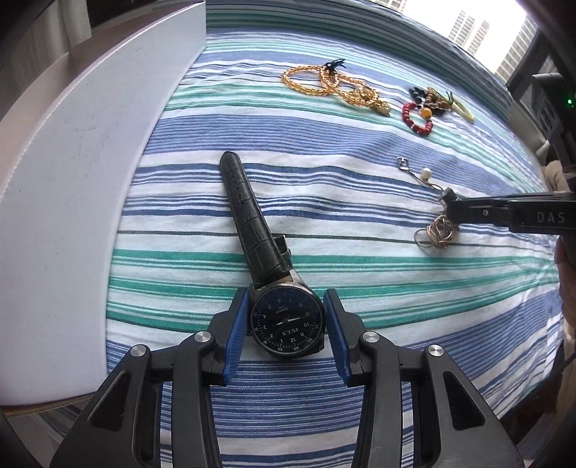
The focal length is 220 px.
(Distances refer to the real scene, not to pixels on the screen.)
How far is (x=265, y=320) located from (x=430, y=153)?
250 millimetres

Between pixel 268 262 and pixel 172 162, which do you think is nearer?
pixel 268 262

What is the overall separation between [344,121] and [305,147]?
0.215ft

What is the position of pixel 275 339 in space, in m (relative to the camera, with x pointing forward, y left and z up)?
(0.097, 0.005, -0.047)

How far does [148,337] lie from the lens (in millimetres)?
106

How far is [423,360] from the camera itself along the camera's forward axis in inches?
2.40

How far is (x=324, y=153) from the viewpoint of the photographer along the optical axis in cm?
17.6

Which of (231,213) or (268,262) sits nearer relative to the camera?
(268,262)

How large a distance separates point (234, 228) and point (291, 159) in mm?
74

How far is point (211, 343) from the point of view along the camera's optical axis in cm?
7.1

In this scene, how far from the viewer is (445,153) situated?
8.41 inches

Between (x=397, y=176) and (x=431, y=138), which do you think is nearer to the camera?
(x=397, y=176)

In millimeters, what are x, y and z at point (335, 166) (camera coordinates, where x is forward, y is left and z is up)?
(170, -40, 59)

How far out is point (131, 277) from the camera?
118mm

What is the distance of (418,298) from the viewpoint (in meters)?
0.137

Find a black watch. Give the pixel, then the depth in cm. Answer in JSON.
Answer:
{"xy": [286, 324], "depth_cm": 9.7}

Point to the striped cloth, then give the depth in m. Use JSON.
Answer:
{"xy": [342, 173], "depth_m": 0.169}

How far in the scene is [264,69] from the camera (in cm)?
23.0

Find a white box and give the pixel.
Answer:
[72,173]

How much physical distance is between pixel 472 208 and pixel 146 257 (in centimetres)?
23.8
